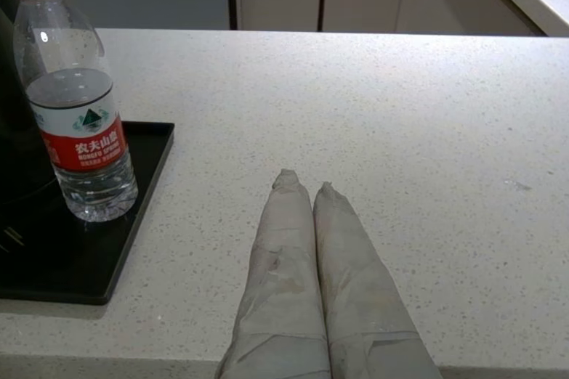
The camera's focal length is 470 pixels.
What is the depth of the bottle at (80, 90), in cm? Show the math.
True size ≈ 6.2 cm
Edge pixels: (30, 103), (112, 82)
Size in the image = √((112 - 30)² + (103 - 82)²) = 85 px
Depth = focal length × true size / size in the image = 470 × 6.2 / 85 = 34.3 cm
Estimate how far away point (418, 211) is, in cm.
44.3
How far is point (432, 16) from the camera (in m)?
1.542
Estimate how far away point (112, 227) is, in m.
0.416
